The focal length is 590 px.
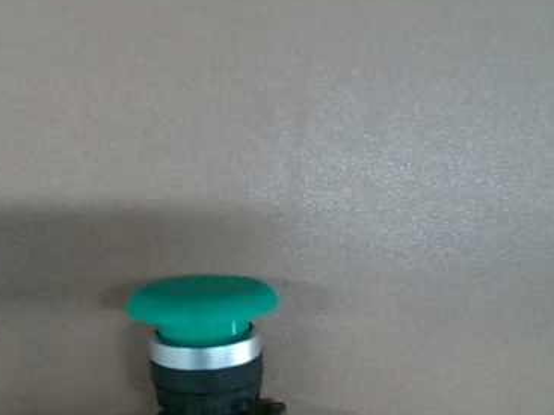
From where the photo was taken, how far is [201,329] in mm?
136

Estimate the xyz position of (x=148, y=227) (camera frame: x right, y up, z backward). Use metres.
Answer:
(-0.037, -0.006, -0.163)

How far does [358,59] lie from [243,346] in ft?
0.281

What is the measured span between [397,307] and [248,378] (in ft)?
0.172

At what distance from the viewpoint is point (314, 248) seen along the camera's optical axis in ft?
0.551

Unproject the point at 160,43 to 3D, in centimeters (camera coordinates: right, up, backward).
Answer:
(-3.3, 4.6, -16.4)

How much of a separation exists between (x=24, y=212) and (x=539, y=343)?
15.1 cm

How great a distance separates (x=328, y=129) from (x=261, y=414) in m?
0.080

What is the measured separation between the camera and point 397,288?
6.69 inches

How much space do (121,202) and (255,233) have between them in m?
0.039

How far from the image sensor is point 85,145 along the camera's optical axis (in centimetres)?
16.2

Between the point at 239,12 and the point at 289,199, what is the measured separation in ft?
0.177

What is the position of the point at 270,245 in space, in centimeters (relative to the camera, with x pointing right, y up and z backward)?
(-0.2, -1.1, -16.7)

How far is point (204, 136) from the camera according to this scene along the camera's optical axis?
165mm

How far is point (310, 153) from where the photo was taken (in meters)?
0.168

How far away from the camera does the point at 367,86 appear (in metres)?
0.169

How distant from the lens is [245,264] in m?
0.166

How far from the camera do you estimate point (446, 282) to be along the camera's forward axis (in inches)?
6.73
